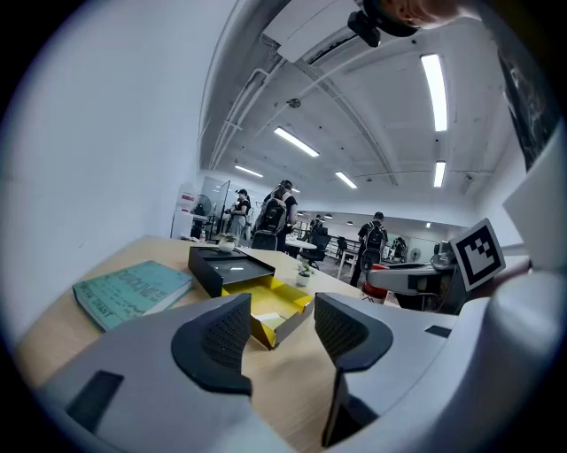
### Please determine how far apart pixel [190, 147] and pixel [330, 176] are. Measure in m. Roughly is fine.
Around 5.0 meters, point to point.

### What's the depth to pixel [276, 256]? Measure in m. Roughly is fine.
Pixel [276, 256] sits about 1.0 meters away.

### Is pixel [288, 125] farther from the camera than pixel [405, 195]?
nope

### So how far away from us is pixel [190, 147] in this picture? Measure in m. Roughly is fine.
1.6 meters from the camera.

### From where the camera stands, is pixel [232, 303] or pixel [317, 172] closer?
Pixel [232, 303] is closer.

